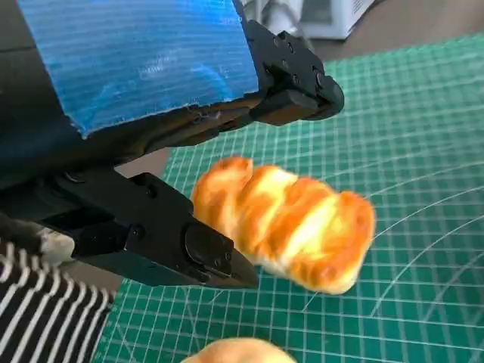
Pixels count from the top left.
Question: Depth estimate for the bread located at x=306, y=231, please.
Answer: 15.7 cm

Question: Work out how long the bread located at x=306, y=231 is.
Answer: 11.0 cm

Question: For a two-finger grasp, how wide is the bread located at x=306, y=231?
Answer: 5.8 cm

